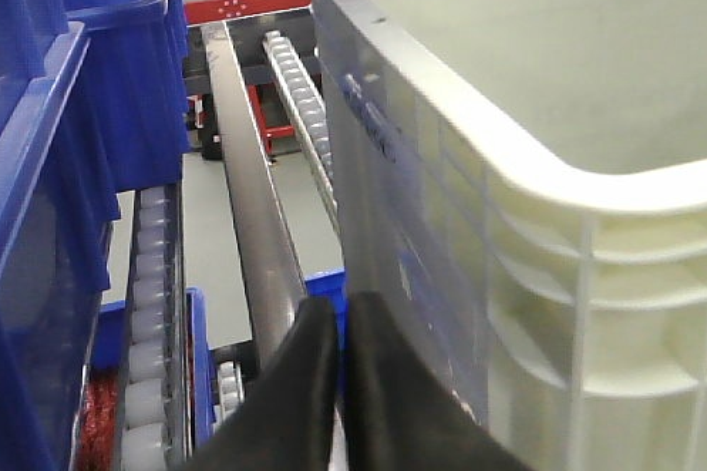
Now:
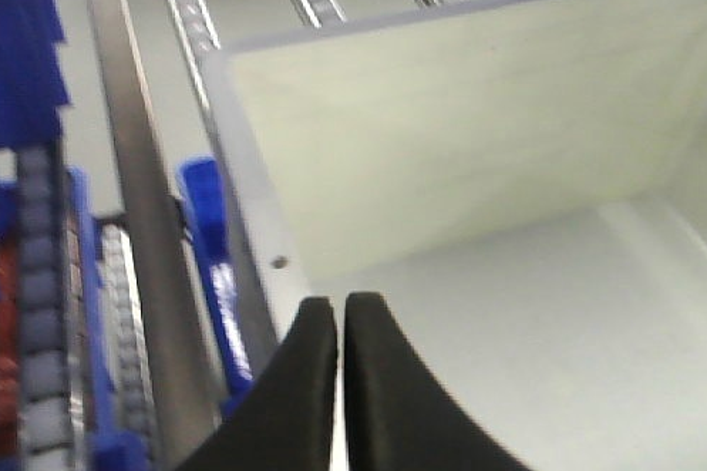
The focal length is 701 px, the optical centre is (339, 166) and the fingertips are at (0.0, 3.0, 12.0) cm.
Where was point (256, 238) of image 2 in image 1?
[355, 17]
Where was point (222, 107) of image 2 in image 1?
out of view
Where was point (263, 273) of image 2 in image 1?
[367, 32]
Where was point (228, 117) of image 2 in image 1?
out of view
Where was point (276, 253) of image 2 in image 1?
[376, 17]
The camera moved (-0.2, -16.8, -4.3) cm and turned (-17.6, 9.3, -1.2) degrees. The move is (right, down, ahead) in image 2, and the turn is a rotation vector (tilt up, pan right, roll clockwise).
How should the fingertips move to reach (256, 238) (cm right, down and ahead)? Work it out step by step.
Same point in image 1: (355, 17)
Lens distortion: small
Corrected for the turn = (355, 17) rotated by (17.6, -9.3, 1.2) degrees = (240, -236)
Parallax in y = -236 - 238 = -474 px
Pixels from centre = -236 - 166 = -402 px
Depth = (focal length · move down - pixels from centre · move ahead) / parallax = (701 · (-16.8) - (-402) · (-4.3)) / (-474) = (-11776.8 - 1728.6) / (-474) = -13505.4 / (-474) = 28.5 cm
Right of the camera = (x - centre x) · depth / focal length = (256 - 339) · 28.5 / 701 = -3.4 cm
Down from the camera = (y - centre y) · depth / focal length = (238 - 166) · 28.5 / 701 = 2.9 cm
From the fingertips = (right, down, depth) - fingertips = (-3.4, 2.9, 28.5) - (0.0, 3.0, 12.0) = (-3.4, -0.1, 16.5) cm
Between the fingers? no
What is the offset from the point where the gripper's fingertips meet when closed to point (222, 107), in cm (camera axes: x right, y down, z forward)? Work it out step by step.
Same point in image 1: out of view, so can't triangulate
Depth by eye ≈ 34.9 cm
Right of the camera = (x - centre x) · depth / focal length = (222 - 339) · 34.9 / 701 = -5.8 cm
Down from the camera = (y - centre y) · depth / focal length = (107 - 166) · 34.9 / 701 = -2.9 cm
From the fingertips = (right, down, depth) - fingertips = (-5.8, -2.9, 34.9) - (0.0, 3.0, 12.0) = (-5.8, -5.9, 22.9) cm
Between the fingers? no
